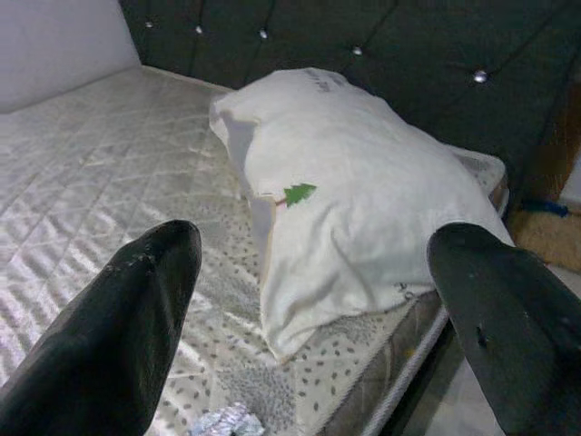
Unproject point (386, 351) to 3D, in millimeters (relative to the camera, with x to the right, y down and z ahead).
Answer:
(119, 168, 464)

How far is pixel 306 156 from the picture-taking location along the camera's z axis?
0.537 m

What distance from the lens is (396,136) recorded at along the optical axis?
1.791 ft

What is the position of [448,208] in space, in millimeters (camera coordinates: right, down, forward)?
(203, -12, 477)

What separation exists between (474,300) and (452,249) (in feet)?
0.048

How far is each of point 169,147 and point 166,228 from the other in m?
0.858

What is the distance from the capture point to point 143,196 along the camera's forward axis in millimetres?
745

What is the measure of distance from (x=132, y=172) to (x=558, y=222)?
44.33 inches

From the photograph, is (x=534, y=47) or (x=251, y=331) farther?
(x=534, y=47)

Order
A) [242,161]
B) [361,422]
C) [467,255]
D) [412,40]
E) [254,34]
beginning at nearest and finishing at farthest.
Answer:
[467,255], [361,422], [242,161], [412,40], [254,34]

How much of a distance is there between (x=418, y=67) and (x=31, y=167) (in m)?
0.904

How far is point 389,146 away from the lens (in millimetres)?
526

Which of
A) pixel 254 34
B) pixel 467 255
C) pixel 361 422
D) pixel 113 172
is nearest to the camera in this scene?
pixel 467 255

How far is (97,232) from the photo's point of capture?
671 mm

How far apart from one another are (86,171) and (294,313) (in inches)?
25.22

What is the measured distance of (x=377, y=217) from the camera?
468mm

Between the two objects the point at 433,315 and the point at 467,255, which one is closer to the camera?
the point at 467,255

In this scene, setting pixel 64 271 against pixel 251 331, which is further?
pixel 64 271

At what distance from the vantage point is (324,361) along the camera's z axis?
450mm

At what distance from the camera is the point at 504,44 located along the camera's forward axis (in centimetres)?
63.0

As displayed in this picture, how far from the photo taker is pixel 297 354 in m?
0.459

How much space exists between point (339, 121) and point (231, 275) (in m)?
0.291

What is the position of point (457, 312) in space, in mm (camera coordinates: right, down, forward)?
(40, 23, 88)
